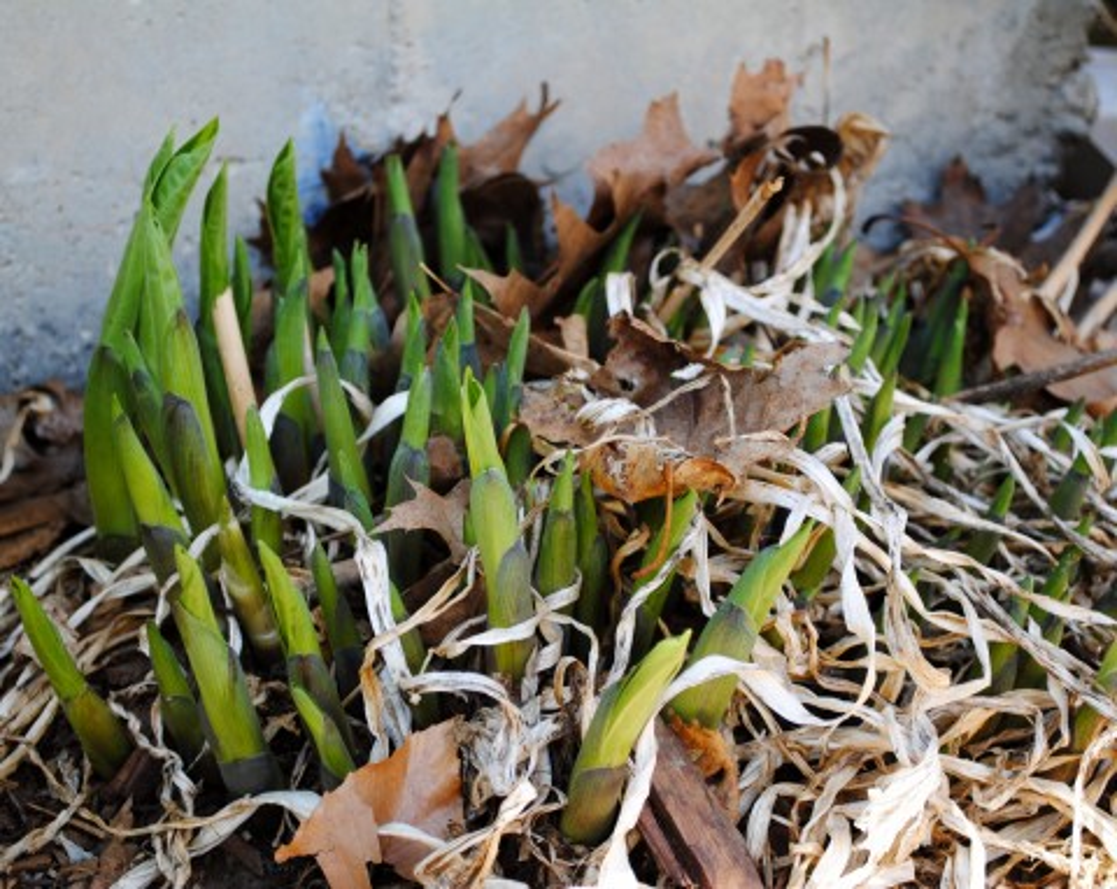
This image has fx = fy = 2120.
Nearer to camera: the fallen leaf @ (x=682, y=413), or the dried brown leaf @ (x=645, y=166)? the fallen leaf
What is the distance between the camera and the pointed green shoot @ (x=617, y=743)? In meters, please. 0.642 meters
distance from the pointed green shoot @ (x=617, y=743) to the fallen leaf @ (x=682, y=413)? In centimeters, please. 14.0 centimeters
